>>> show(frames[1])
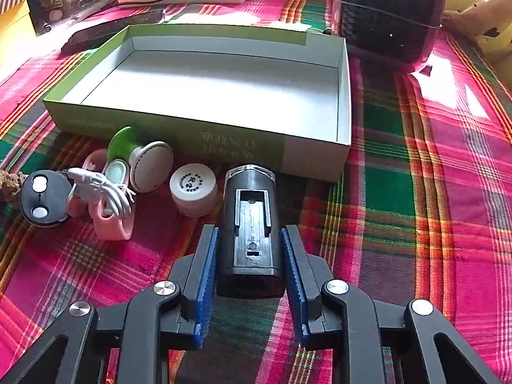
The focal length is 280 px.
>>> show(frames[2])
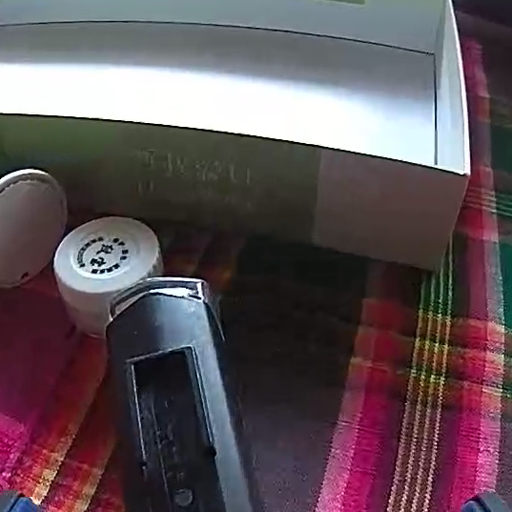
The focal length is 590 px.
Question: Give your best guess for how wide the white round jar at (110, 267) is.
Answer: 2.9 centimetres.

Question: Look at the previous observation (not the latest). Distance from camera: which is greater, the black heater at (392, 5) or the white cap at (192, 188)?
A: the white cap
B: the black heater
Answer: B

